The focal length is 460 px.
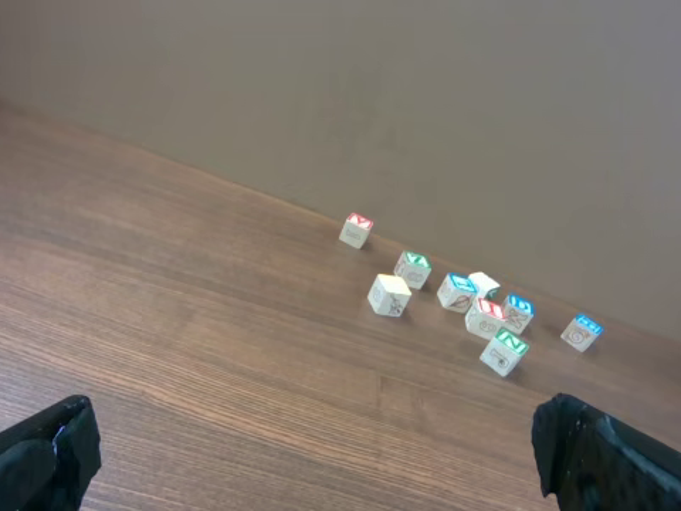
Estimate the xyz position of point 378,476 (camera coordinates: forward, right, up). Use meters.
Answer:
(0.301, 0.024, -0.144)

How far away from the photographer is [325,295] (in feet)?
1.511

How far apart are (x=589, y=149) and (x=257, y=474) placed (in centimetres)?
53.6

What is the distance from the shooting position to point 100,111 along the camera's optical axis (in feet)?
1.908

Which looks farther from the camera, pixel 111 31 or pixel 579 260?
pixel 579 260

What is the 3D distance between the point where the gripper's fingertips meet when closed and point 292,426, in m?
0.230

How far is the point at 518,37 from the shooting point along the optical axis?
523 millimetres

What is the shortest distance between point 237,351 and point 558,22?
48.8 cm

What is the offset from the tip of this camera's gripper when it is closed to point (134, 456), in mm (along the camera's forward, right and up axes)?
(155, -111, -78)

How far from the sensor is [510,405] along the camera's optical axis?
16.41 inches

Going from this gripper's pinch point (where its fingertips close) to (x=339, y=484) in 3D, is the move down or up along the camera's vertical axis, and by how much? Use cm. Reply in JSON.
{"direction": "down", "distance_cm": 10.8}

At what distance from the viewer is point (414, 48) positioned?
0.534 meters

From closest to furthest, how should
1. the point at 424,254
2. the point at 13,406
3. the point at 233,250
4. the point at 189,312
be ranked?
the point at 13,406
the point at 189,312
the point at 233,250
the point at 424,254

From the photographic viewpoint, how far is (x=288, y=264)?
485mm

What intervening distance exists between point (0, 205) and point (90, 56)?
25.6 centimetres

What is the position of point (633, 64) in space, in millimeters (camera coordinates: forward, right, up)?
(529, 332, 216)

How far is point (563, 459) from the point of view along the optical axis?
0.089 metres

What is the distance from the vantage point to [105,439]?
253mm

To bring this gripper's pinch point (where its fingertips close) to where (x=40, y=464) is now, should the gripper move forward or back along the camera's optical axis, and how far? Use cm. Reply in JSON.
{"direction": "back", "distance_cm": 2.1}

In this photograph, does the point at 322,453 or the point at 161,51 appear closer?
the point at 322,453

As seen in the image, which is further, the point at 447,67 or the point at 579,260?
the point at 579,260

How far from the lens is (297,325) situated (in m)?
0.403

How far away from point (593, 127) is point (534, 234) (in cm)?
15.1

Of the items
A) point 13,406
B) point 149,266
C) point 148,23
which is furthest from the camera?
point 148,23

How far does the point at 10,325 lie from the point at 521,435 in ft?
1.290

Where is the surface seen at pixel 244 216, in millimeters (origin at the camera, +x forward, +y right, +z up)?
(542, -114, 46)

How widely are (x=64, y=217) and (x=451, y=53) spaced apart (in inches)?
17.57
